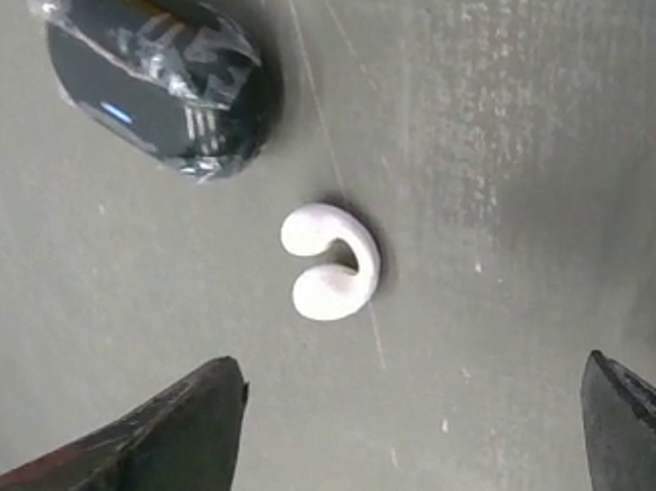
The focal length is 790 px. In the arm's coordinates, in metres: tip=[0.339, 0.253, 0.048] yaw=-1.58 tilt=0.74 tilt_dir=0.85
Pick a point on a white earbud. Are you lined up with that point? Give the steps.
White earbud: pixel (333, 290)
Spot straight below the gripper: (503, 304)
Error right in the picture ~ -0.040 m
Error up in the picture ~ -0.003 m
Picture right, in the arm's axes = (cos(yaw), sin(yaw)) = (cos(-1.58), sin(-1.58)) = (-0.009, -1.000)
Picture up, in the arm's axes = (-sin(yaw), cos(yaw)) = (1.000, -0.009)
Move = error right * picture right + error up * picture up = -0.040 * (-0.009, -1.000) + (-0.003) * (1.000, -0.009) = (-0.003, 0.040) m
Goal = tip + move = (0.339, 0.253) + (-0.003, 0.040) = (0.336, 0.293) m
Distance to move = sqrt((-0.003)**2 + 0.040**2) = 0.040 m
Lined up (within 0.02 m)? 0.040 >= 0.02, so no
